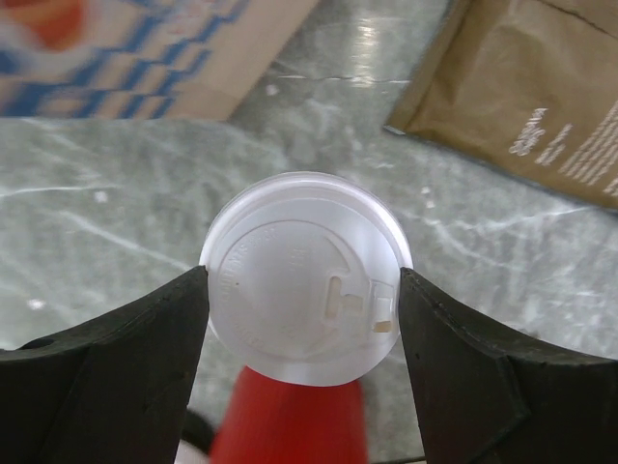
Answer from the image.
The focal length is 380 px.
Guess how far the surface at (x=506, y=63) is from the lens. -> About 8.3 inches.
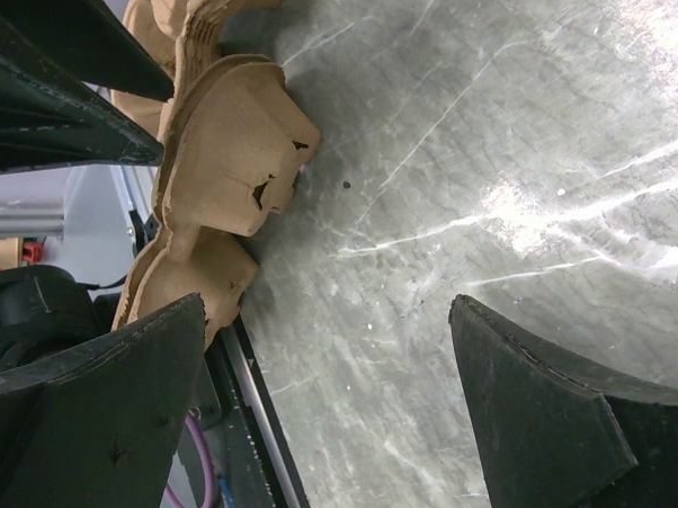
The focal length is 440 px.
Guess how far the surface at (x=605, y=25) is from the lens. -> About 6.6 inches.
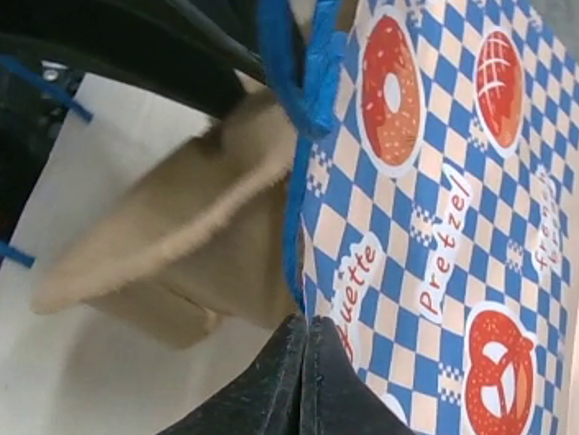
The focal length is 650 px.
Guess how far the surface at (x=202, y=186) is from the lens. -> About 9.2 inches.
